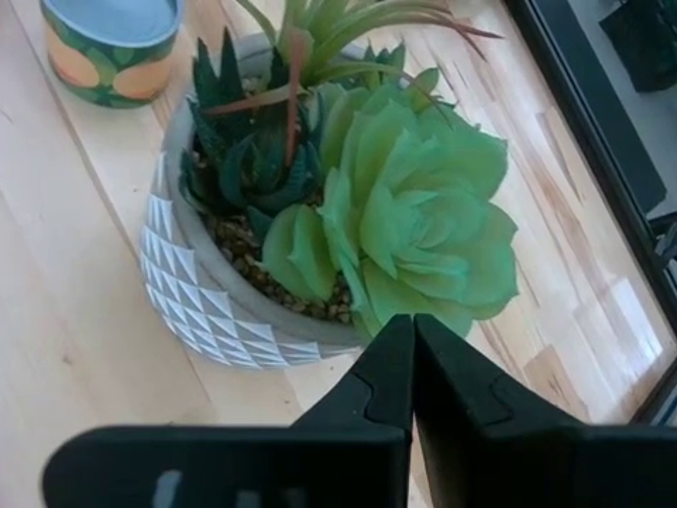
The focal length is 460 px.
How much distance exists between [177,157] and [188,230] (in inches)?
0.96

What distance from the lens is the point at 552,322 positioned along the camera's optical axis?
1.280ft

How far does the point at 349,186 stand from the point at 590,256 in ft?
1.271

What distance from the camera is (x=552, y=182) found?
1.448ft

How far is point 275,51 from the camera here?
142 millimetres

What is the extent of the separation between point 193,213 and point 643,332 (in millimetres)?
471

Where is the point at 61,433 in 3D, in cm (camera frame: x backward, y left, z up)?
(-22.3, 12.9, -8.4)

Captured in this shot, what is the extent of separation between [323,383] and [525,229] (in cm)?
23.8

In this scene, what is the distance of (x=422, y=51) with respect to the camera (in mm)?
409

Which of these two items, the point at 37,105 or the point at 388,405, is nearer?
the point at 388,405

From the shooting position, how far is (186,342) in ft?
0.789

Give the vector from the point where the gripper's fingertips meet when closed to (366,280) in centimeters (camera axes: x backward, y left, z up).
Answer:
(-3.6, 0.9, 1.1)

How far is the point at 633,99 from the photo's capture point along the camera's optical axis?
7.031ft

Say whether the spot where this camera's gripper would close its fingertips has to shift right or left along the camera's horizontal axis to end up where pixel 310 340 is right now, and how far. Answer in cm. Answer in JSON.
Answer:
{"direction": "left", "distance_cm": 2.7}

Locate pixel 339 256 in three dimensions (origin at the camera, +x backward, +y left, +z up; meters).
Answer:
(-0.133, 0.000, -0.001)

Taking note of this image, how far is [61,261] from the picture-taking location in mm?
243

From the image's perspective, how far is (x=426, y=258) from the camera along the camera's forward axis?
15.3cm

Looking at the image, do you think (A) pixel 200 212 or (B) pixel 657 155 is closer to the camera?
(A) pixel 200 212

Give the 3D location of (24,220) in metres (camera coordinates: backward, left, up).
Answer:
(-0.241, 0.156, 0.017)

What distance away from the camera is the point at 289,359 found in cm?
19.4

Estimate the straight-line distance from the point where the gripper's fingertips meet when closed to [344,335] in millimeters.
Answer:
55

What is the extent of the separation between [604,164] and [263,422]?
16.82 inches

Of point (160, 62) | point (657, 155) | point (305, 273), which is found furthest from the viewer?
point (657, 155)

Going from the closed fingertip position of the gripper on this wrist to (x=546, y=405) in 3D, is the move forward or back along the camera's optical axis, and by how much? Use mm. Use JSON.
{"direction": "back", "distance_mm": 45}

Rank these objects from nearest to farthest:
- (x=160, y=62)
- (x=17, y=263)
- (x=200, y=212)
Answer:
1. (x=200, y=212)
2. (x=17, y=263)
3. (x=160, y=62)

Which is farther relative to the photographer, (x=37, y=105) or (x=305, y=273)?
(x=37, y=105)

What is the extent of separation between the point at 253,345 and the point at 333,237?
2.87 inches
